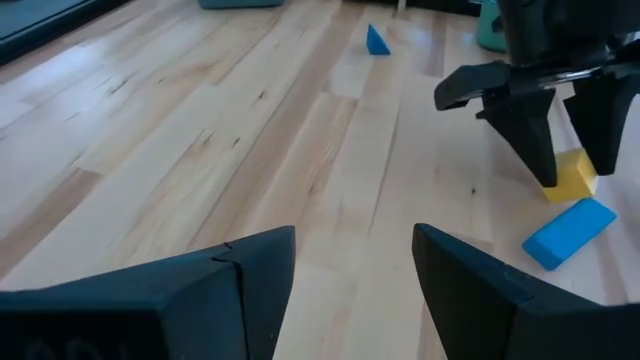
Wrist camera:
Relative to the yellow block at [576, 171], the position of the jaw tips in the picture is lower.
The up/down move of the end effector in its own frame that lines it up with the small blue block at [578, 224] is 2.1 in down.
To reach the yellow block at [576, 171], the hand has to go right.
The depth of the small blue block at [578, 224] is 9.3 in.
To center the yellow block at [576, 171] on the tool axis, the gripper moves 7.3 in right and 0.8 in down.
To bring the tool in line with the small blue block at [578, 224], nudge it right.
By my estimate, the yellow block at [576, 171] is 9.7 in from the camera.
